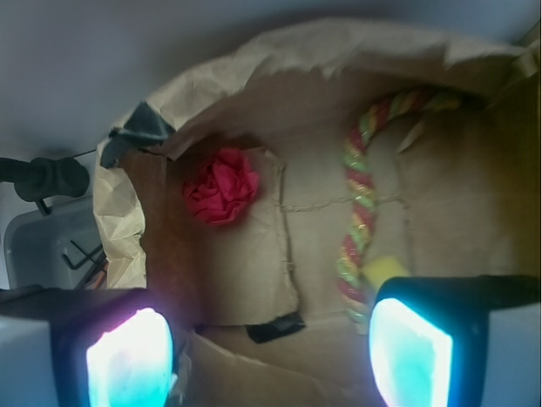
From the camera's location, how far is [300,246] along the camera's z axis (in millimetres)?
236

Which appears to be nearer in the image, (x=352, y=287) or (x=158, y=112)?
(x=158, y=112)

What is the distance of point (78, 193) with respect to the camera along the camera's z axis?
29.0cm

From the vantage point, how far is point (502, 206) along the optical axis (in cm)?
19.6

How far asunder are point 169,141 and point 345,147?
137mm

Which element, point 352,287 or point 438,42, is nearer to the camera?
point 438,42

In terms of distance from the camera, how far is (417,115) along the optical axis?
0.709ft

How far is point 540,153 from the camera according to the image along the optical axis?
0.134m

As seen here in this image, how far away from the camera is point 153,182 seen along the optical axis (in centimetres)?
21.1

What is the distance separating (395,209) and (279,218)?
0.311 ft

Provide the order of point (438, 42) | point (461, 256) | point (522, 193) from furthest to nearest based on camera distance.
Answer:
1. point (461, 256)
2. point (522, 193)
3. point (438, 42)

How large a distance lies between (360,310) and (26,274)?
0.389 metres

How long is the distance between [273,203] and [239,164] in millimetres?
46

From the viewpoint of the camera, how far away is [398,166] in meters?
0.224

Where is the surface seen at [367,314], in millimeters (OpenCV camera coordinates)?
(83, 81, 208)

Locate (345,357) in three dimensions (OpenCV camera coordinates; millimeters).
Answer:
(65, 111, 201)

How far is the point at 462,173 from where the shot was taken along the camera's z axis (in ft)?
0.700

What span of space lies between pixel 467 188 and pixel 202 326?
24.7 cm

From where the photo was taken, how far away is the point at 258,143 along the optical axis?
0.242 metres

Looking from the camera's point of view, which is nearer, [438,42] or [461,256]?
[438,42]

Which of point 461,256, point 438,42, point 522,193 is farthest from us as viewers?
point 461,256

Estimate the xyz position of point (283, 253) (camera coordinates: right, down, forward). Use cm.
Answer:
(2.1, 3.9, 23.1)

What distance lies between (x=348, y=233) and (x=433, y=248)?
68 mm
